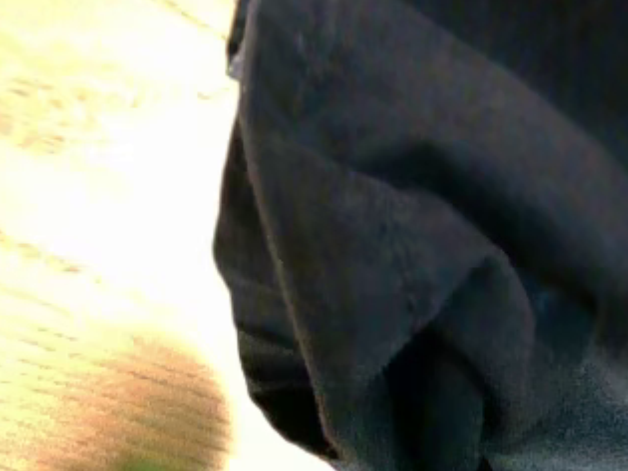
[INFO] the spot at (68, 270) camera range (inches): 7.8
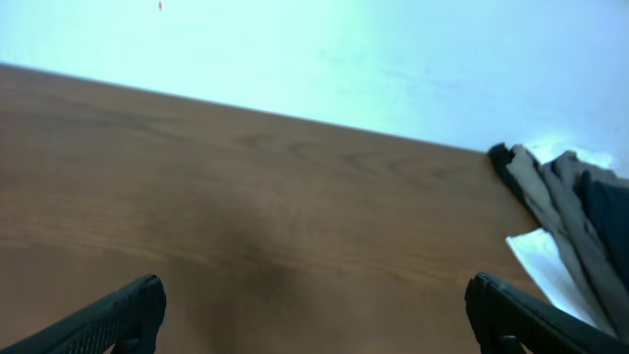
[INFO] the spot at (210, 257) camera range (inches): 16.5
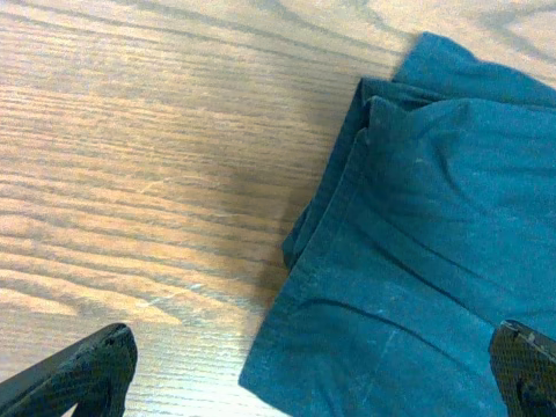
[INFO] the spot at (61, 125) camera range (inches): 10.4
